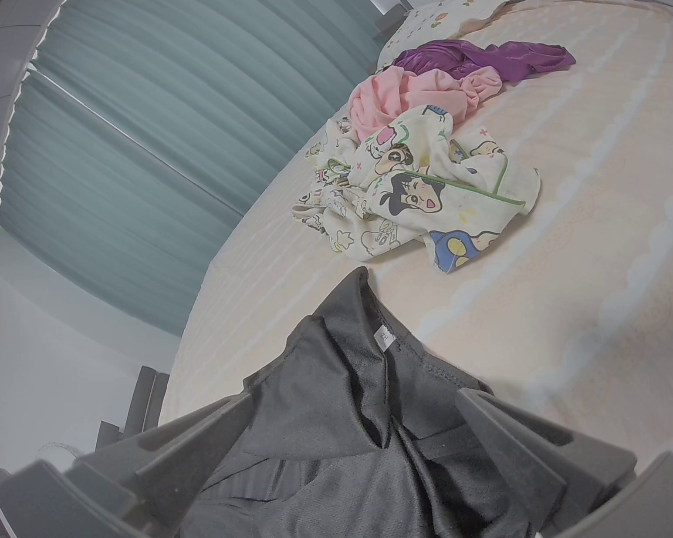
Q: camera-to-spot at pixel column 185, row 311 minus camera-to-spot at pixel column 157, row 221 in inches? Round it. Reply in plain English.
A: That's about 21 inches.
Q: Camera distance of the spot at pixel column 285, row 297 in inches? Round it. Reply in plain English.
A: I'd say 13 inches.
Q: What distance is the spot at pixel column 468, row 377 from the camera at in inches? Round it. Reply in plain English.
A: It's roughly 4 inches from the lens.
Q: Estimate the distance that separates the spot at pixel column 299, row 85 and the spot at pixel column 285, row 297. I need it in inches. Round it. Reply in plain English.
A: Best guess: 59 inches.
Q: Say whether the spot at pixel column 502, row 351 is located less than 2.1 inches from the camera that shot this.
A: no
Q: Tell me the distance from the viewpoint to the spot at pixel column 422, row 287. I need it in inches. Round it. Reply in plain English.
A: Estimated at 7 inches.
